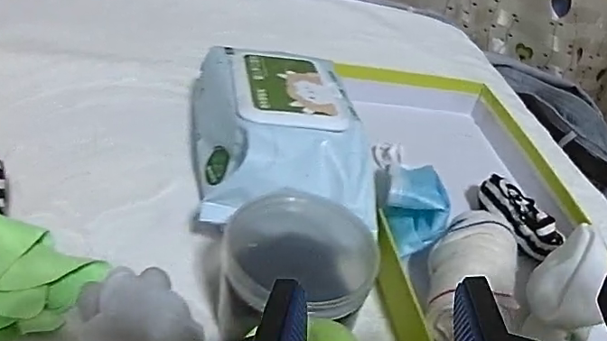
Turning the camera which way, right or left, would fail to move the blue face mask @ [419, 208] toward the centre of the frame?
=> left
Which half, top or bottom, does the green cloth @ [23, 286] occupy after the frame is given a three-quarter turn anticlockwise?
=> top
